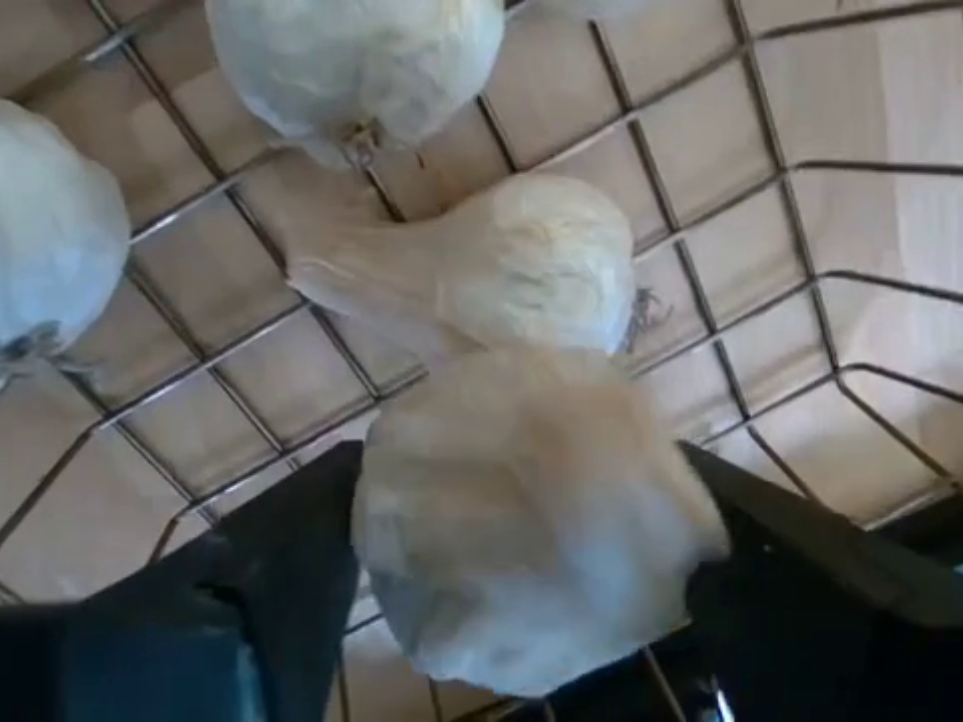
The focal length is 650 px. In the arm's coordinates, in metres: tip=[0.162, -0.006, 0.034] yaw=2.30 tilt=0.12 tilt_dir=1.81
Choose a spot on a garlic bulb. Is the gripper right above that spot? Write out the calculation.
Garlic bulb: at (538, 528)
Spot straight below the gripper: (522, 469)
Gap right in the image ≈ -0.003 m
Gap up in the image ≈ 0.007 m (as if seen from straight overhead; perspective puts the point's pixel below the landing spot)
Image right, in the arm's axes = (cos(yaw), sin(yaw)) = (cos(2.30), sin(2.30)) = (-0.666, 0.746)
Image up, in the arm's axes = (-sin(yaw), cos(yaw)) = (-0.746, -0.666)
Move = gap right × image right + gap up × image up = -0.003 × (-0.666, 0.746) + 0.007 × (-0.746, -0.666) = (-0.003, -0.007) m
Target = tip + move = (0.162, -0.006) + (-0.003, -0.007) = (0.159, -0.013) m
Length of the move = √((-0.003)² + (-0.007)²) = 0.008 m
Lined up (within 0.02 m)? 0.008 < 0.02, so yes
